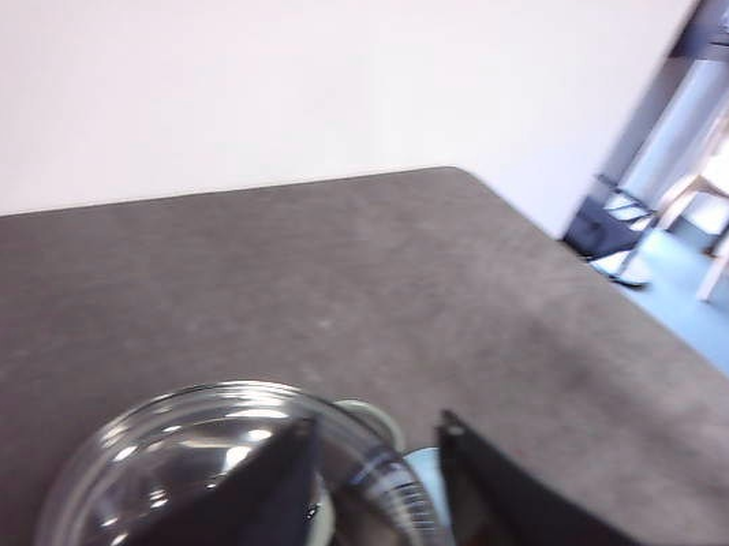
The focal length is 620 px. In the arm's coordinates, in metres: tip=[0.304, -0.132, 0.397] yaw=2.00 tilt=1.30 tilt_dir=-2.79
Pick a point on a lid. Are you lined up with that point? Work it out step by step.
Lid: pixel (178, 455)
Where the gripper would land if it went straight down: below the image
Gap right in the image ≈ -0.063 m
Gap up in the image ≈ 0.171 m
Image right, in the arm's axes = (cos(yaw), sin(yaw)) = (cos(2.00), sin(2.00)) = (-0.416, 0.909)
Image up, in the arm's axes = (-sin(yaw), cos(yaw)) = (-0.909, -0.416)
Move = gap right * image right + gap up * image up = -0.063 * (-0.416, 0.909) + 0.171 * (-0.909, -0.416) = (-0.129, -0.128) m
Goal = tip + move = (0.304, -0.132) + (-0.129, -0.128) = (0.175, -0.260) m
Distance to move = sqrt((-0.129)^2 + (-0.128)^2) = 0.182 m
Lined up (within 0.02 m)? 0.182 >= 0.02, so no
